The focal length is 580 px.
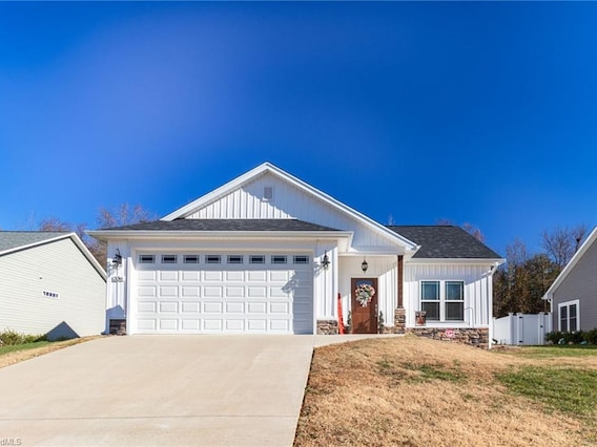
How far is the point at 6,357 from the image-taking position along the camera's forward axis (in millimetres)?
12279

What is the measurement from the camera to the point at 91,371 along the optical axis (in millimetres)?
10779

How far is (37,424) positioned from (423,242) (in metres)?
15.7

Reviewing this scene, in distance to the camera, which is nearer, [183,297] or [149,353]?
[149,353]

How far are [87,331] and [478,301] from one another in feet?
62.5

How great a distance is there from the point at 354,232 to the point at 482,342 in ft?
18.8

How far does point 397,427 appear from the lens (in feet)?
22.6

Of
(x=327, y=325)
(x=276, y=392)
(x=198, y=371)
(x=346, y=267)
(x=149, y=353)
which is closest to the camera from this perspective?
(x=276, y=392)

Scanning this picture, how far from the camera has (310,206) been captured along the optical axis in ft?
60.3

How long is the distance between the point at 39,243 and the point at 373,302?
13.5 metres

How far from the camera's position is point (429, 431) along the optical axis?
6747mm

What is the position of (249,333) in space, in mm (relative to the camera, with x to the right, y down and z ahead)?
(-1344, 3027, 16114)

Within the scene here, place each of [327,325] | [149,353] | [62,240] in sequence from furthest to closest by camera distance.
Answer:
[62,240] → [327,325] → [149,353]

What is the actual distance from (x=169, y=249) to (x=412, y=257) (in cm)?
809

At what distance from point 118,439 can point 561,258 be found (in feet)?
137

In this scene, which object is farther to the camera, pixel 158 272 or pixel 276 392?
pixel 158 272

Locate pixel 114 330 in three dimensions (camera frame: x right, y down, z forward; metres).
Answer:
(-5.02, 2.90, 16.00)

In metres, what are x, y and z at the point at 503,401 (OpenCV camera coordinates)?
(2.93, 2.54, 8.25)

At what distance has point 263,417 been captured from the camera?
7.58 metres

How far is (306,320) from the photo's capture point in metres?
16.2

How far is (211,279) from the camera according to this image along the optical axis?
16295mm

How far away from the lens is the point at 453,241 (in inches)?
832

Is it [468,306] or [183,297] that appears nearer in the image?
[183,297]
